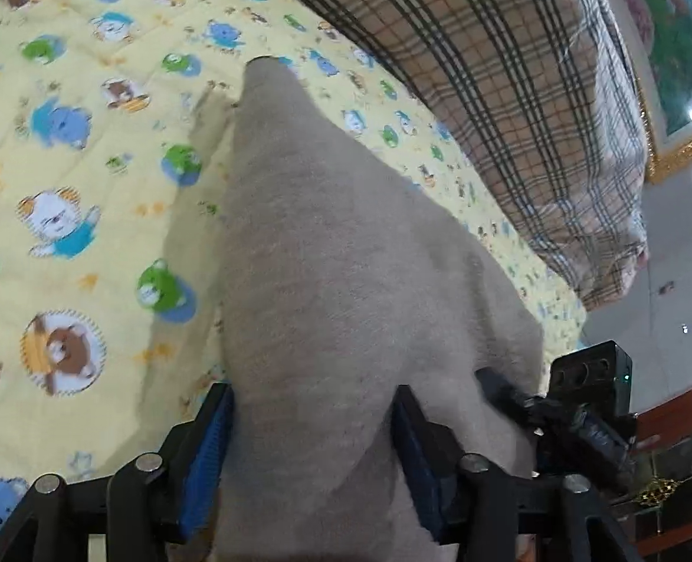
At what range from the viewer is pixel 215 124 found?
0.199 metres

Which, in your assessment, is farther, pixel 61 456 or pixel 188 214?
pixel 188 214

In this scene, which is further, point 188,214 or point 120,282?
point 188,214

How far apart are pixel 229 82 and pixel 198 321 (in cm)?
17.4

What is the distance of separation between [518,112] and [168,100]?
45.4 centimetres

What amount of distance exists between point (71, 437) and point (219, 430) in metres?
0.061

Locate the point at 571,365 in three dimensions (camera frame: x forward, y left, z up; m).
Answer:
(0.213, -0.160, -0.057)

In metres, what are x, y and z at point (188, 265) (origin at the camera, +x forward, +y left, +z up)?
(0.158, 0.073, 0.008)

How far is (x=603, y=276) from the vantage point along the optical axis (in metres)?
0.828

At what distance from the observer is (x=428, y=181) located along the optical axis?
0.371 meters

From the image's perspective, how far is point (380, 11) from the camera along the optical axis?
0.384 metres

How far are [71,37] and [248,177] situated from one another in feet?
0.523

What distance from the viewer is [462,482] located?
7.0 cm

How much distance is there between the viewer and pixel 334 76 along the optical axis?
1.031 feet

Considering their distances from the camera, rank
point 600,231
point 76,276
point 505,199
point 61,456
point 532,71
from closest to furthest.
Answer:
1. point 61,456
2. point 76,276
3. point 532,71
4. point 505,199
5. point 600,231

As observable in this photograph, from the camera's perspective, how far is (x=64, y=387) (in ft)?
0.315

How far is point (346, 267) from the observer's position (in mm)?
129

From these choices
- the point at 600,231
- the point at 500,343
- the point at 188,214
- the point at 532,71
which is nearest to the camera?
the point at 188,214

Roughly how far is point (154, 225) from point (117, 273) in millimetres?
32

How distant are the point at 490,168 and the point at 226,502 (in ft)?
1.778

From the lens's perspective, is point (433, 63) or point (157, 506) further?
point (433, 63)

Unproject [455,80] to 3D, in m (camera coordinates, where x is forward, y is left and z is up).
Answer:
(0.428, -0.156, 0.274)

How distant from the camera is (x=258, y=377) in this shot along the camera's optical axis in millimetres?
110
